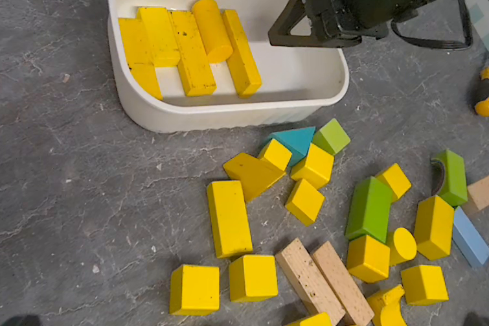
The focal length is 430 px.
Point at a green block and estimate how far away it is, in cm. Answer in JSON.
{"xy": [372, 194], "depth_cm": 45.0}
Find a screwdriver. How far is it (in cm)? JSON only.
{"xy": [484, 99], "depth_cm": 65.2}
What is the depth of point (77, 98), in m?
0.384
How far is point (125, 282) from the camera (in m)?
0.332
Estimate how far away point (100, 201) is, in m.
0.352
